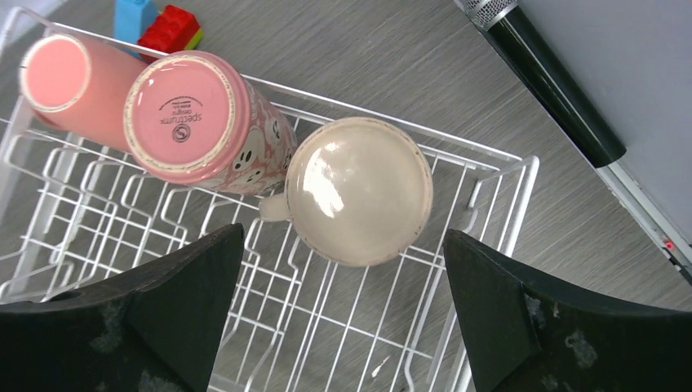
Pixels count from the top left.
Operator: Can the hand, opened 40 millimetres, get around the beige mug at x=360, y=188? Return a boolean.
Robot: false
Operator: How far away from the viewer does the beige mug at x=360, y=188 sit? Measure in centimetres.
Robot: 17.3 centimetres
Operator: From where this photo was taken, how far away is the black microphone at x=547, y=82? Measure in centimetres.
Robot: 35.4 centimetres
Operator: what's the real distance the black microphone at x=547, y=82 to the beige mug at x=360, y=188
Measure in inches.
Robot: 11.4 inches
